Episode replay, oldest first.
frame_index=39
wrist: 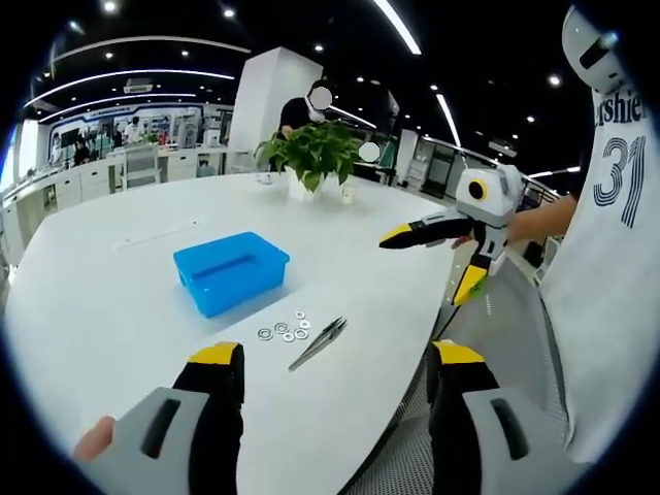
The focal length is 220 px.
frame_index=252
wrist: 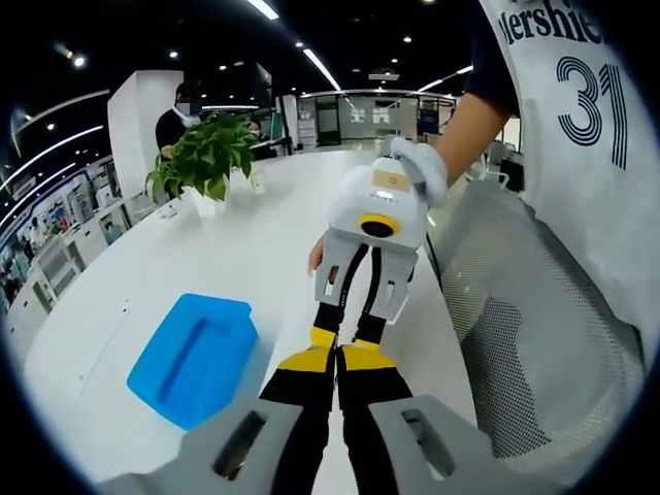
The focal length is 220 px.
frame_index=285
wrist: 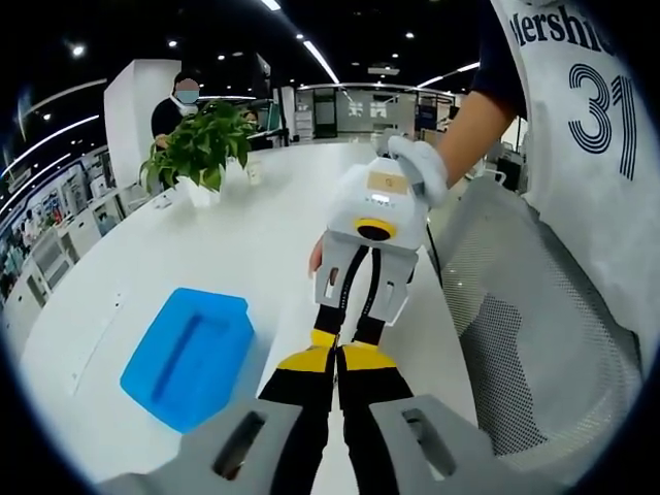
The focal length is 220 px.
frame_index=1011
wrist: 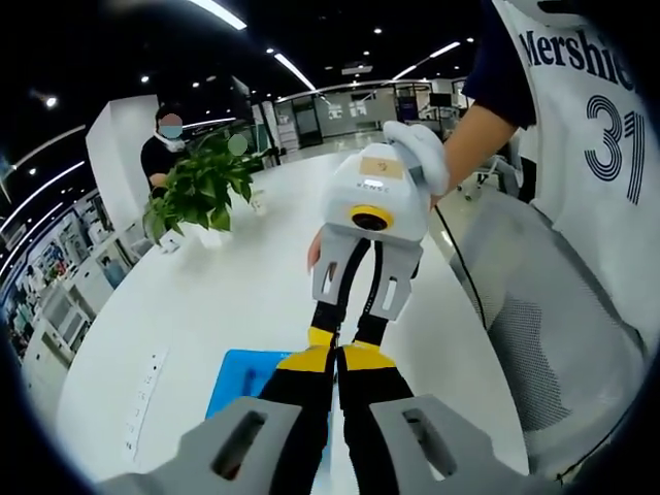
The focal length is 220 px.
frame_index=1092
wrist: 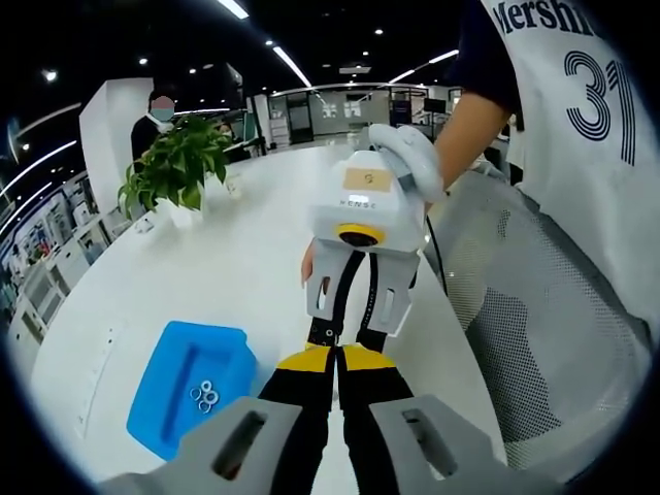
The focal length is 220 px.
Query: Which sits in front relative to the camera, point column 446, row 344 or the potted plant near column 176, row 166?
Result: Point column 446, row 344, I think.
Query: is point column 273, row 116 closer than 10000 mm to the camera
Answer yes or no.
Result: yes
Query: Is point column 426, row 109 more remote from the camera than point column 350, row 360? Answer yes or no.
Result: yes
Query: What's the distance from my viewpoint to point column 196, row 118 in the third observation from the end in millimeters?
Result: Depth: 488 mm.
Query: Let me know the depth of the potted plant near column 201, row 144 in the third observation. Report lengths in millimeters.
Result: Around 444 mm.
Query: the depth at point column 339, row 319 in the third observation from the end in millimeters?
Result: Depth: 175 mm.
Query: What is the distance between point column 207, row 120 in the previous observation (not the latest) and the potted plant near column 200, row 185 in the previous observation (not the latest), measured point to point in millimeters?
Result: It's about 5178 mm.
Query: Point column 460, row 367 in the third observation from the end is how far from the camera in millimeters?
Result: Estimated at 189 mm.
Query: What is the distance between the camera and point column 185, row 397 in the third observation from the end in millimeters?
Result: The depth is 158 mm.
